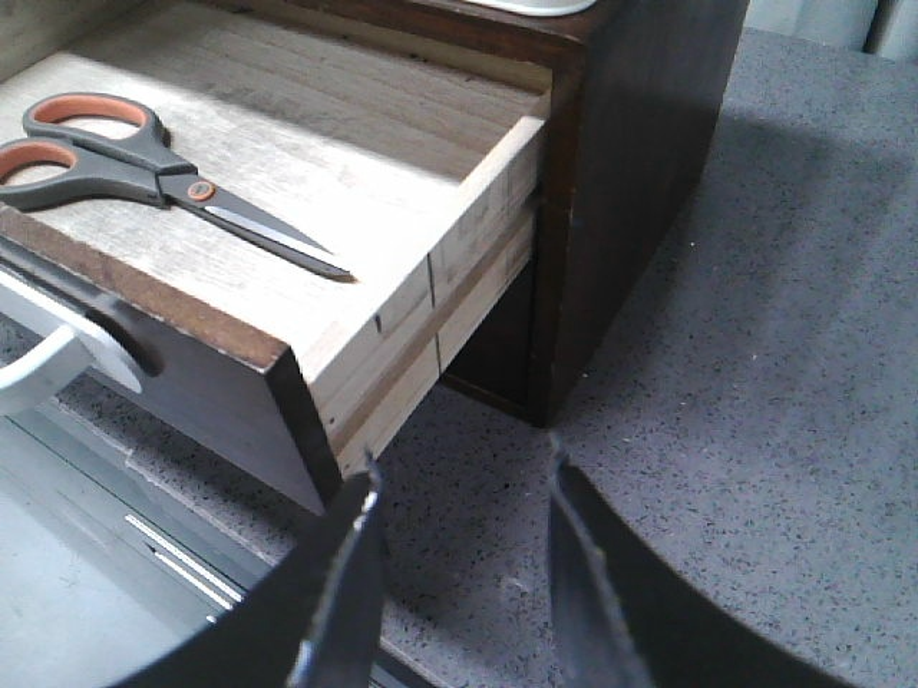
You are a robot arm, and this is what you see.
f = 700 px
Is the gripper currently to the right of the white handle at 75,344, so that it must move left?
Yes
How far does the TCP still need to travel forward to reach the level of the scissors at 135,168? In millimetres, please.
214 millimetres
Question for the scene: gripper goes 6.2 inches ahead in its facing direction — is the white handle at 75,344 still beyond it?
No
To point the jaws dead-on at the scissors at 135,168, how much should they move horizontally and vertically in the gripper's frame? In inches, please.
5.5 inches to the left and 1.1 inches up
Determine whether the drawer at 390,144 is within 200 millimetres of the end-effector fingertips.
No
